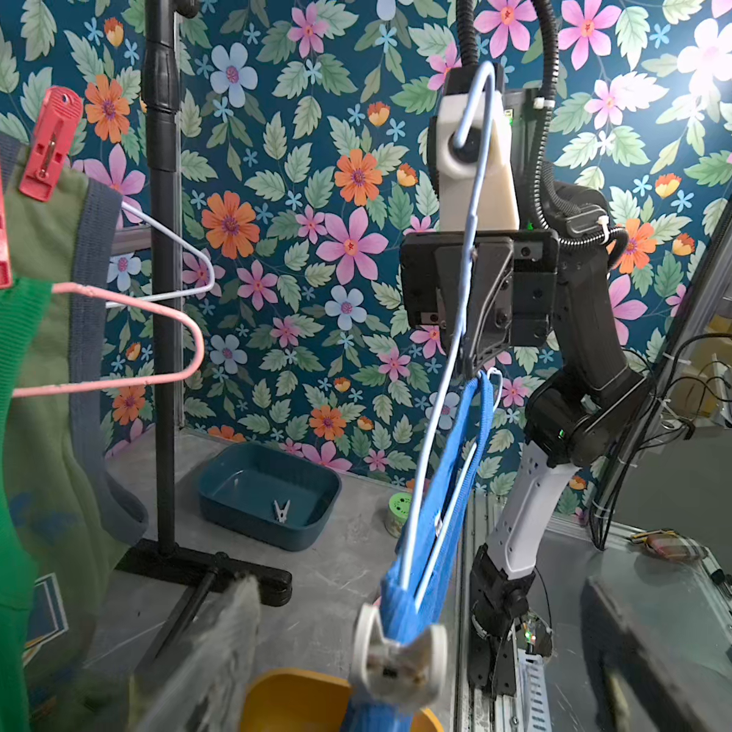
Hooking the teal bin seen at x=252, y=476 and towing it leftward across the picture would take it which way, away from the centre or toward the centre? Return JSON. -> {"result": "away from the centre"}
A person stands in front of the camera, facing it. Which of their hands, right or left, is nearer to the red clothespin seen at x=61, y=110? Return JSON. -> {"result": "right"}
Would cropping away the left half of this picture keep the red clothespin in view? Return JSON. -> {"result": "no"}
